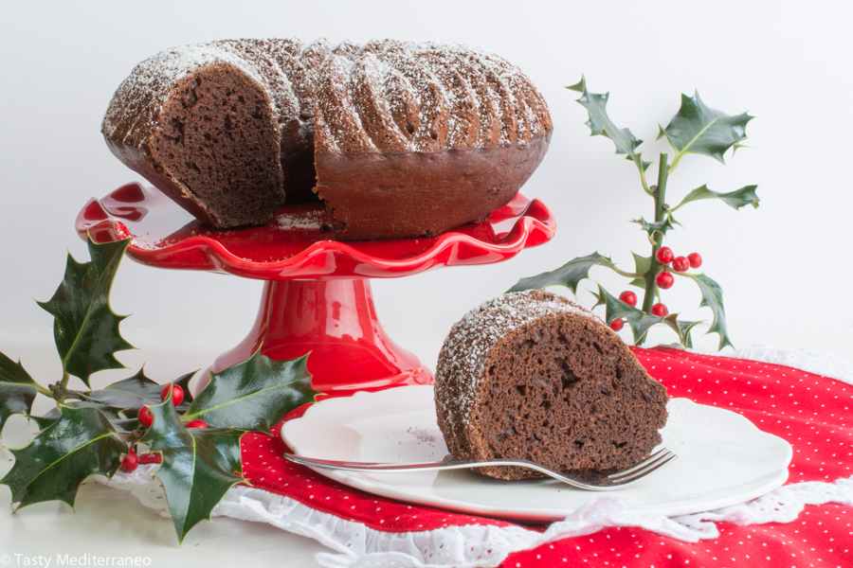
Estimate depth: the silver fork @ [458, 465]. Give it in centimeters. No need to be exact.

50 centimeters.

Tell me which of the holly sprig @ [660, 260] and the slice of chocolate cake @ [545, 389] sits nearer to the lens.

The slice of chocolate cake.

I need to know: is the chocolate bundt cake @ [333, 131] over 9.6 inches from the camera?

Yes.

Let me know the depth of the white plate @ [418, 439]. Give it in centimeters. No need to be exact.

55 centimeters.

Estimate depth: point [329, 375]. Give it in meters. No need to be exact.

0.65 meters.

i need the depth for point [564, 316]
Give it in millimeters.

523 millimeters.

